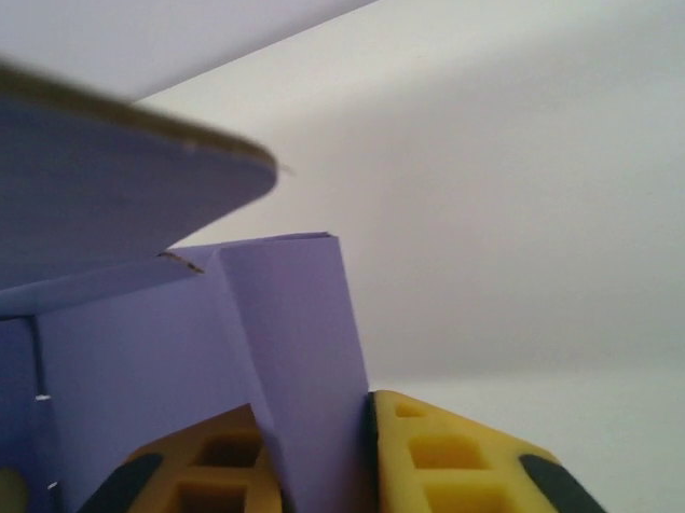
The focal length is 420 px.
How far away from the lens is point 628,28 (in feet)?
0.942

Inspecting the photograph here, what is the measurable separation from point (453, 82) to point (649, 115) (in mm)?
142

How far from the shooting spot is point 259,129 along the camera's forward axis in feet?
1.443

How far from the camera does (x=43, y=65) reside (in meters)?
0.544

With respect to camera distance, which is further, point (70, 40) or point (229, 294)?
point (70, 40)

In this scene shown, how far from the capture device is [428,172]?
31.5cm

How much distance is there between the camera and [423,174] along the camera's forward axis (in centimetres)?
31.7

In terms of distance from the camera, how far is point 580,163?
0.262 meters

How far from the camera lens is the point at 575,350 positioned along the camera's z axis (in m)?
0.221

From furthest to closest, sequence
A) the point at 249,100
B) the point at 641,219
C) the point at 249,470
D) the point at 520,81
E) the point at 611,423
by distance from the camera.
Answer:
the point at 249,100, the point at 520,81, the point at 641,219, the point at 611,423, the point at 249,470

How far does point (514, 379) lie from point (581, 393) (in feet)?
0.108

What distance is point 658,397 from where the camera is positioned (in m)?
0.196

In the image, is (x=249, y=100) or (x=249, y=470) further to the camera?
(x=249, y=100)

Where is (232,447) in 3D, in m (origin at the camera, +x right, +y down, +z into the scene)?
(-0.019, 0.033, 0.072)

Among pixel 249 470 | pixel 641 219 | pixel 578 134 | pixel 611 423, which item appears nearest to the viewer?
pixel 249 470

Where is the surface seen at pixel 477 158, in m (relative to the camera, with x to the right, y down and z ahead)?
(0.096, -0.070, 0.300)

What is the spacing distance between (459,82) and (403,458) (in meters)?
0.336

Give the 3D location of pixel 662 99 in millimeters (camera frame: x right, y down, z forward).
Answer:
(197, -97, 255)

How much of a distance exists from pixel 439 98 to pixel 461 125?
1.50 inches

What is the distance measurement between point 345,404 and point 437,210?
9.14 inches

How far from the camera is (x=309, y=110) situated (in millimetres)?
416

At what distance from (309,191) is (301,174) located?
0.079 feet

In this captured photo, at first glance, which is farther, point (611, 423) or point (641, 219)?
point (641, 219)
